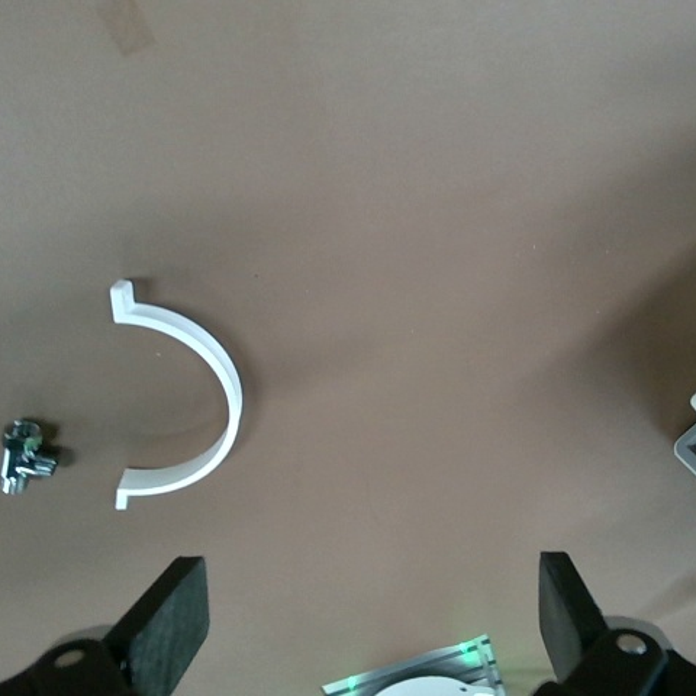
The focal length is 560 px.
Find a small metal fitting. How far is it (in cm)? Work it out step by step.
Position in the image: (28, 454)
Opposite edges: (29, 421), (29, 479)
Span in pixels = 479 - 421 = 58 px
True span ~ 4.7 cm
Distance from the camera = focal length * true span / span in pixels = 560 * 4.7 / 58 = 45.4 cm
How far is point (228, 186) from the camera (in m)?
0.393
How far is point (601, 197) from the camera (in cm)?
43.8
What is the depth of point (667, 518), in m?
0.595
